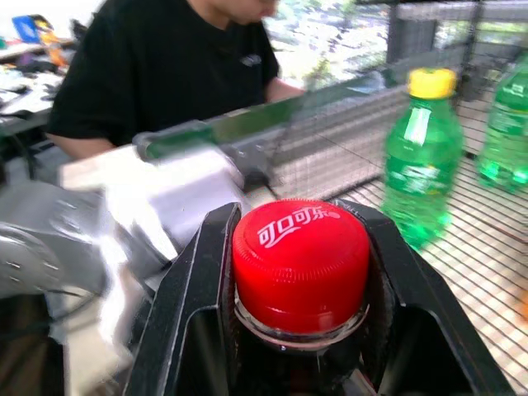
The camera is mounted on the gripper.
1. how wide would u say the red cap is
Tell me briefly.
0.027 m wide.
2. How far does the camera sit from the red cap? Tell me briefly.
Close to 0.063 m.
